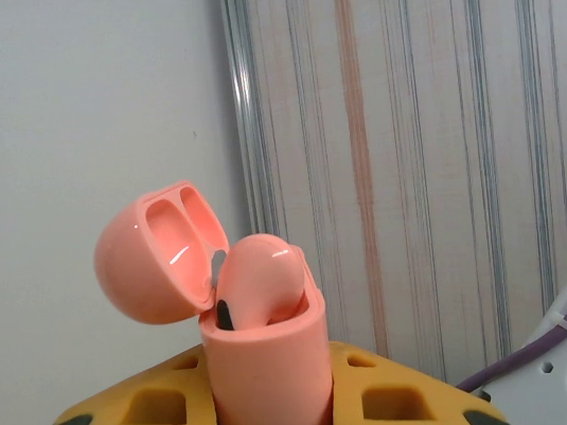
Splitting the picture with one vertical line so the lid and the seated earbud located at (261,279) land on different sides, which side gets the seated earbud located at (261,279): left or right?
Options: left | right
right
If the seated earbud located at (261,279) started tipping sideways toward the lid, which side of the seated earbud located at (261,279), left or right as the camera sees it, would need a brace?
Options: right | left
left
